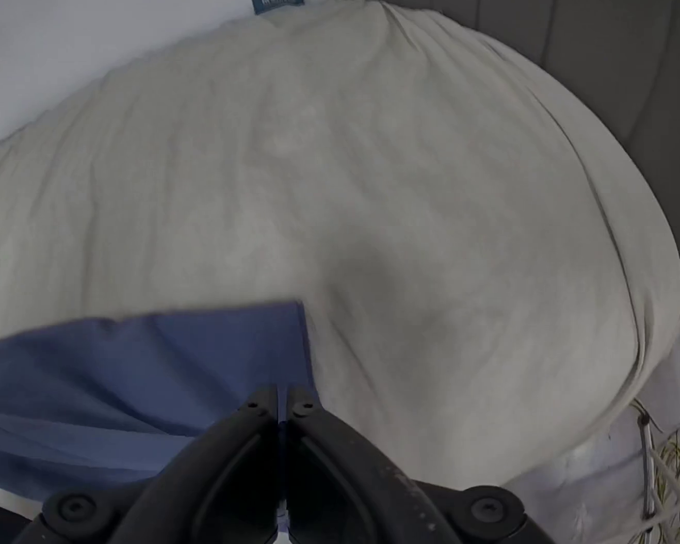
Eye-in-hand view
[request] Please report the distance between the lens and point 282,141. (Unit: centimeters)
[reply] 27cm
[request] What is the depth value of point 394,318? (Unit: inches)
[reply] 7in
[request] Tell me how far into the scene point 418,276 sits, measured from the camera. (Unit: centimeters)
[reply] 20cm
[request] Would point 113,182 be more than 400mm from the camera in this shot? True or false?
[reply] False
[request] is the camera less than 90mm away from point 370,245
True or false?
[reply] False
